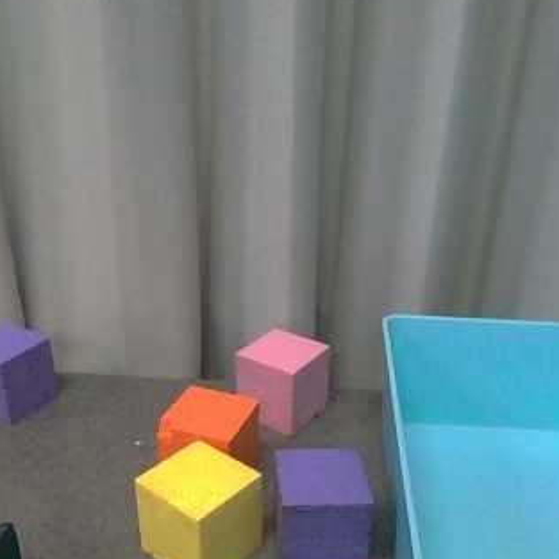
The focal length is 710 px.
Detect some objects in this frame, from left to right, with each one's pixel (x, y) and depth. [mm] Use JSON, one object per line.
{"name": "orange cube", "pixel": [225, 422], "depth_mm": 513}
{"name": "pink cube", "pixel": [288, 372], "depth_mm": 583}

